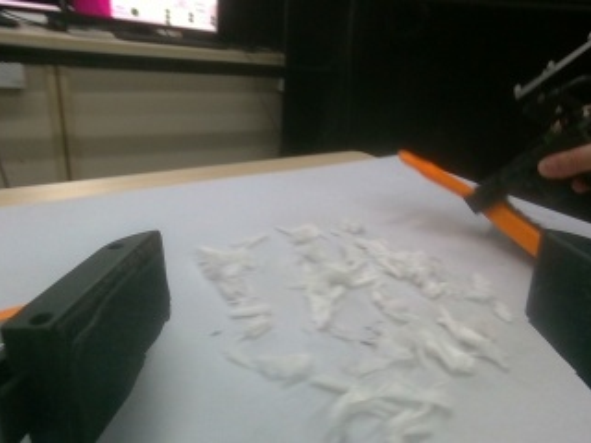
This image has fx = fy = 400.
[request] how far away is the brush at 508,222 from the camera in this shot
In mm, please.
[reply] Its depth is about 397 millimetres.
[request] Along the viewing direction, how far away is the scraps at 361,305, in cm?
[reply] It's roughly 30.1 centimetres from the lens.
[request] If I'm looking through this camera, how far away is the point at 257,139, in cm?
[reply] 180.8 centimetres from the camera.
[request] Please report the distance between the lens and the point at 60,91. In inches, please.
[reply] Depth: 50.8 inches.
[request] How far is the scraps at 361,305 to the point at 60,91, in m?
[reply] roughly 1.357 metres
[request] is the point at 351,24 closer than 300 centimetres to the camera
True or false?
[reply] true
